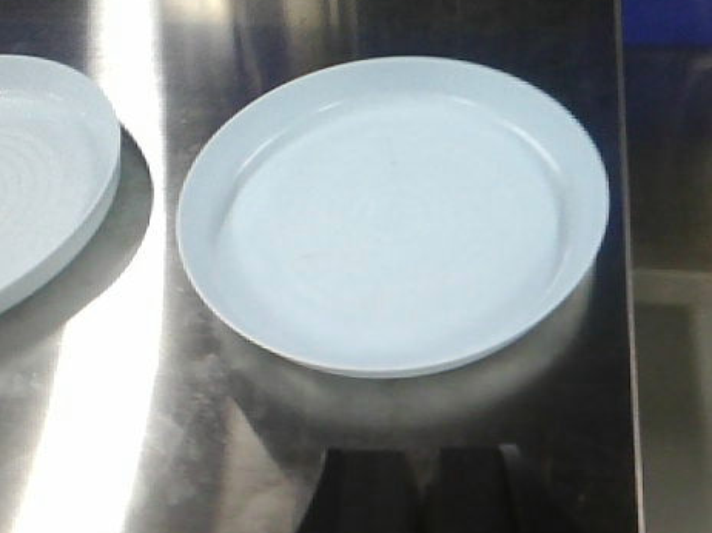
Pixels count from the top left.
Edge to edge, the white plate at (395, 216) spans 18 cm.
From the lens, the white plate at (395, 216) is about 35 cm away.
